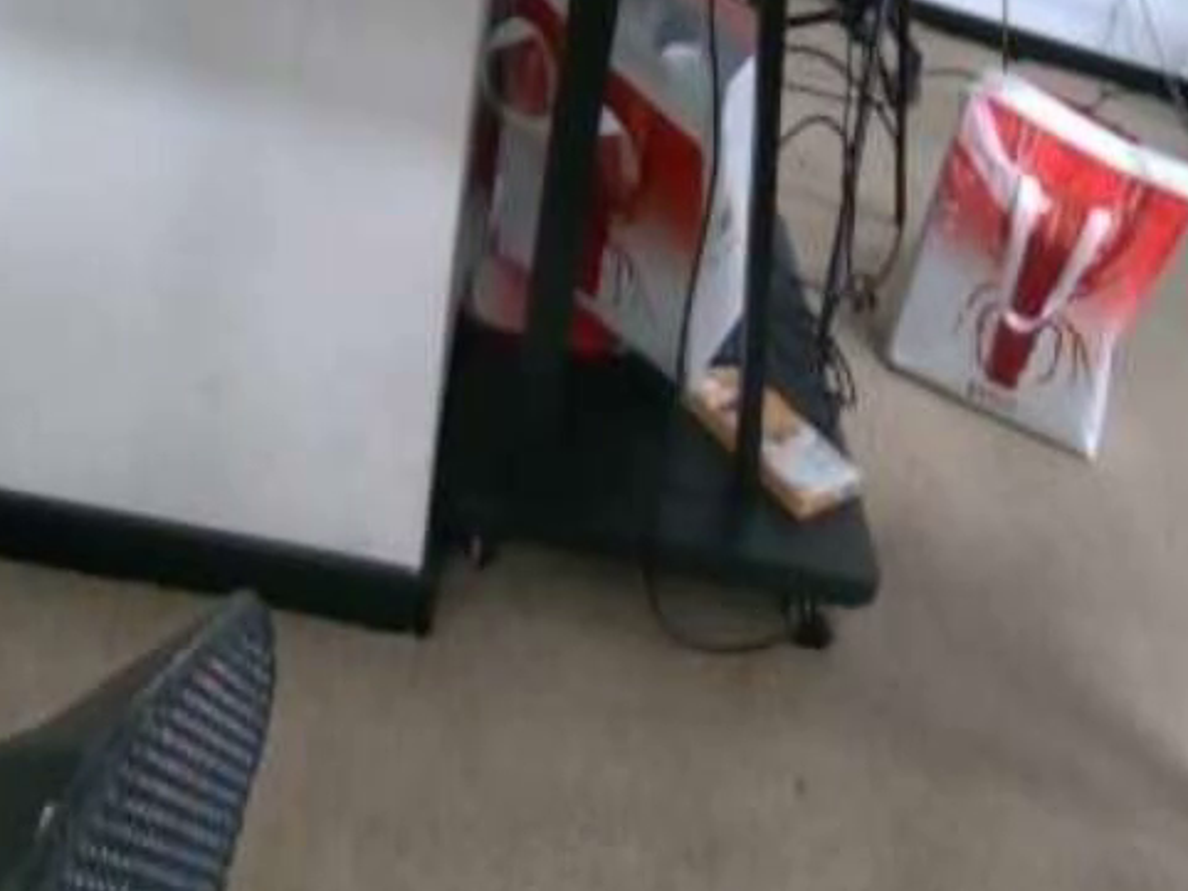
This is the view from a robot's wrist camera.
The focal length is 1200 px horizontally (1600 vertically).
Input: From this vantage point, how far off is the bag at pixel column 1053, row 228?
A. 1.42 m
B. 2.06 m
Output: A. 1.42 m
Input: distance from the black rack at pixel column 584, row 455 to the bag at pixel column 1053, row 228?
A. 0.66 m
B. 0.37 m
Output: A. 0.66 m
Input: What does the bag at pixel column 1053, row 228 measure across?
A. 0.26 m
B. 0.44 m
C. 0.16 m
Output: A. 0.26 m
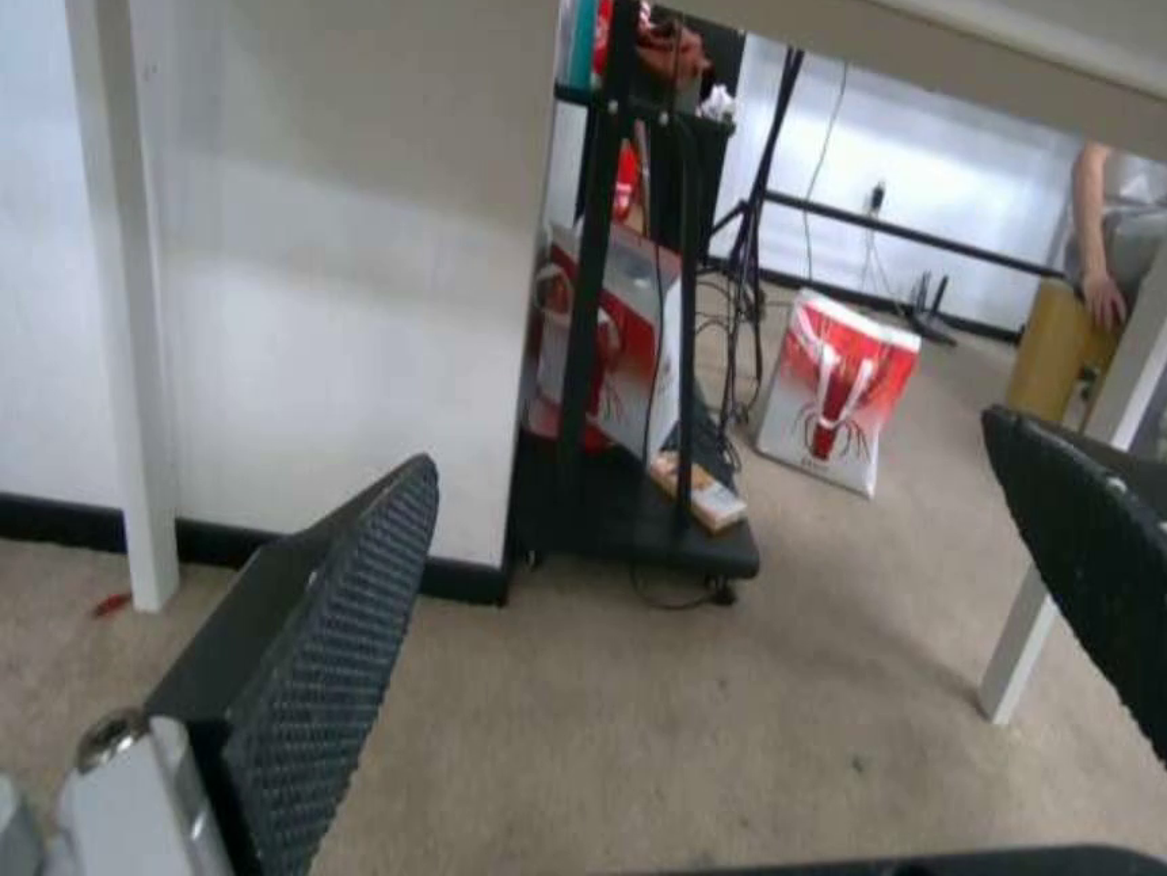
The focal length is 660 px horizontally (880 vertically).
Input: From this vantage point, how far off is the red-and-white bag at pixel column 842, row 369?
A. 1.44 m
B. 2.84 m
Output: A. 1.44 m
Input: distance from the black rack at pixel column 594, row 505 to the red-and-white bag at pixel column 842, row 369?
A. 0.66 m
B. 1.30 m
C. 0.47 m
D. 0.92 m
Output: A. 0.66 m
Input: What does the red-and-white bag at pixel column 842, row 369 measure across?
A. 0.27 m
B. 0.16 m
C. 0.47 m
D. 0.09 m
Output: A. 0.27 m
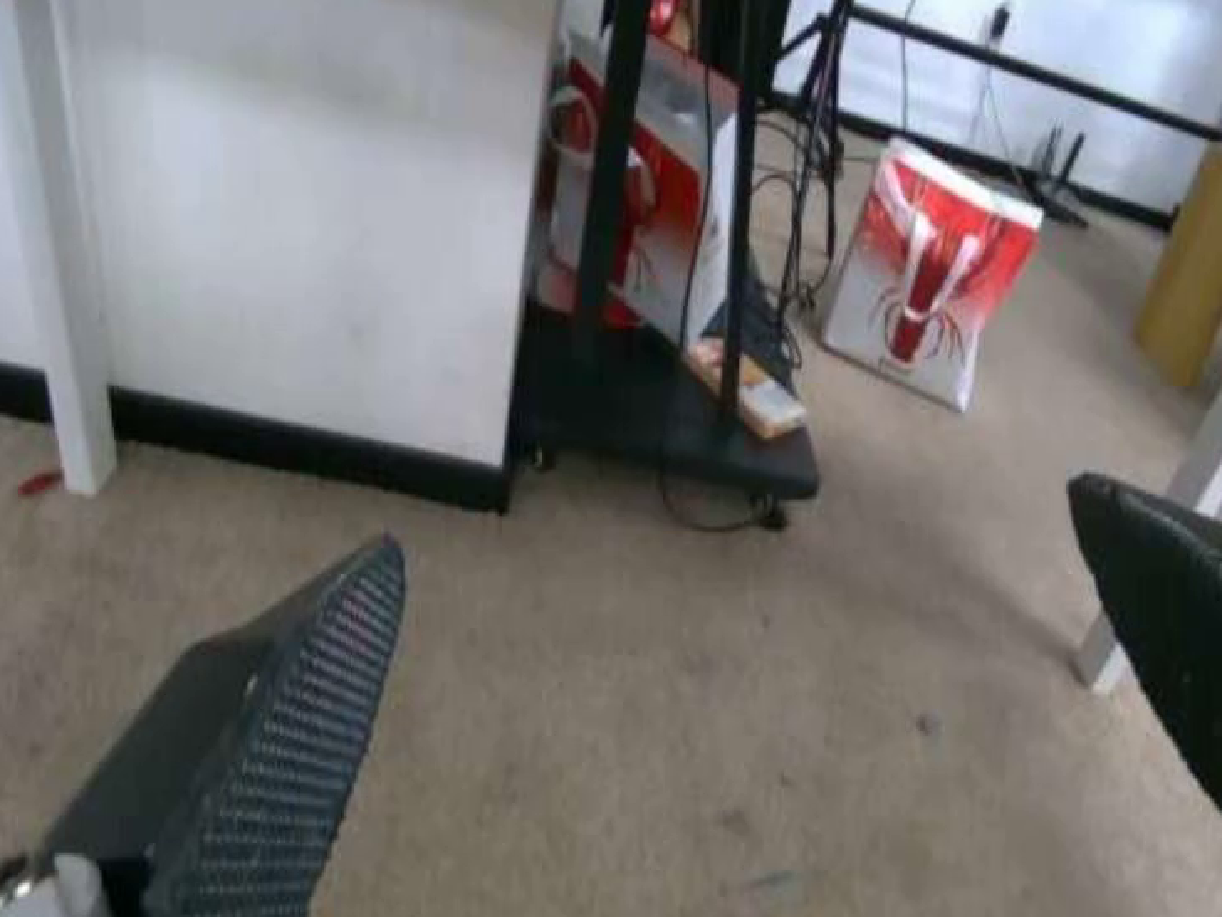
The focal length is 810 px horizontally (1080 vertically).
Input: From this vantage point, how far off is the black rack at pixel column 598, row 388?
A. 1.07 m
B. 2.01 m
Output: A. 1.07 m
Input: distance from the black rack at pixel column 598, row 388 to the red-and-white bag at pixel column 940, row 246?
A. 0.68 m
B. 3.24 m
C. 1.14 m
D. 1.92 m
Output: A. 0.68 m
